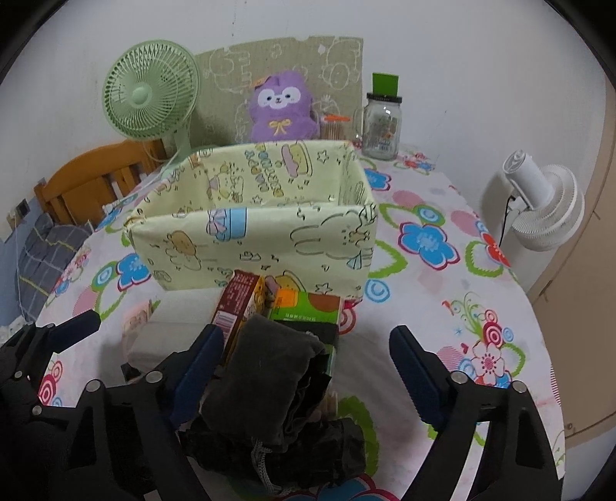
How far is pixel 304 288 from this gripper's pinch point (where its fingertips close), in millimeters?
62

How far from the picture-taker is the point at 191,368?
2.89 inches

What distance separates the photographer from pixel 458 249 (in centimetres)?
24.9

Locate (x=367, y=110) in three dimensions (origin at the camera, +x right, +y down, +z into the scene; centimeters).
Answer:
(12.1, -30.3, 38.6)

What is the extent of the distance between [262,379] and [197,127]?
2.151 feet

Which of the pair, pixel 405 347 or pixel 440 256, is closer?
pixel 405 347

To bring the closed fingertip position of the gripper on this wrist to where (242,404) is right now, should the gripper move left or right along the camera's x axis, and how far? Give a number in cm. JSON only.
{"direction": "left", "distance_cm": 3.2}

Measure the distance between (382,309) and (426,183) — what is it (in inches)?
11.50

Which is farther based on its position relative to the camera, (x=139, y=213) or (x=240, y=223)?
(x=139, y=213)

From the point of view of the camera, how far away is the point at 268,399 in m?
0.10

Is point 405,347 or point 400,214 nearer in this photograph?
point 405,347

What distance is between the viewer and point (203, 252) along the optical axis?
6.27 inches

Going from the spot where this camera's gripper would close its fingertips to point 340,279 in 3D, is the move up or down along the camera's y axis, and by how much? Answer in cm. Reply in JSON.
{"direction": "up", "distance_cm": 2.4}

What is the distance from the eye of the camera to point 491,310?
7.29 inches

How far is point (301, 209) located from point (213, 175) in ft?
0.65

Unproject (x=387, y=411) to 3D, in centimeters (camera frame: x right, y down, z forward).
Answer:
(5.8, 10.5, 13.9)

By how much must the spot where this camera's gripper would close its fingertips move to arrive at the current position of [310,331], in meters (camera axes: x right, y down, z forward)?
(0.002, 0.011, 0.033)

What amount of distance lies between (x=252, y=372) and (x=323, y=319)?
0.08 metres

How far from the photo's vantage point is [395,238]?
0.869 feet

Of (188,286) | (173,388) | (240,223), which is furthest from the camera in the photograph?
(188,286)

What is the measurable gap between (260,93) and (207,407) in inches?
21.18

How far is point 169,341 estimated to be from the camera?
0.14 m

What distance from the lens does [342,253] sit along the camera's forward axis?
0.16 meters

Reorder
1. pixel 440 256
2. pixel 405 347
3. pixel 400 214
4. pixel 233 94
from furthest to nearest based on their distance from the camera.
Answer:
1. pixel 233 94
2. pixel 400 214
3. pixel 440 256
4. pixel 405 347

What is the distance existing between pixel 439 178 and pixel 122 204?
0.66 meters

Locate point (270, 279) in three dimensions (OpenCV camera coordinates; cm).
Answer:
(-2.8, 1.2, 18.2)

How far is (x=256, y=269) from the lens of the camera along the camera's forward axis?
17.4 cm
